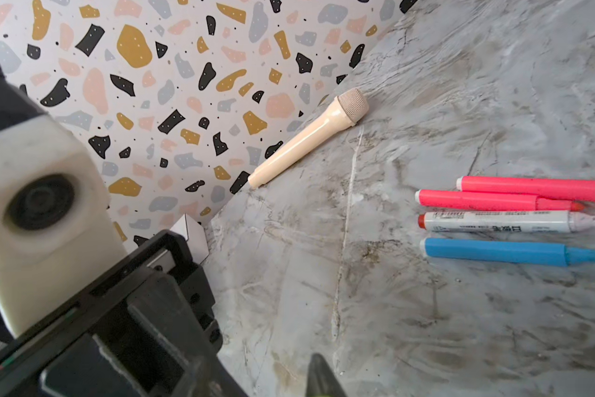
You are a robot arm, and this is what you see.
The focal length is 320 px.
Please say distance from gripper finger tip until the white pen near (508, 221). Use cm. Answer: 25.2
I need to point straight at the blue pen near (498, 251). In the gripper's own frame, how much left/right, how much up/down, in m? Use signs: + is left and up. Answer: (-0.185, -0.062)
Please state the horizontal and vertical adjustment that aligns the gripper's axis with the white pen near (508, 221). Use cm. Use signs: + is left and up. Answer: (-19.6, -4.4)
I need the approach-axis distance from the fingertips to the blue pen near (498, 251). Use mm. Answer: 140
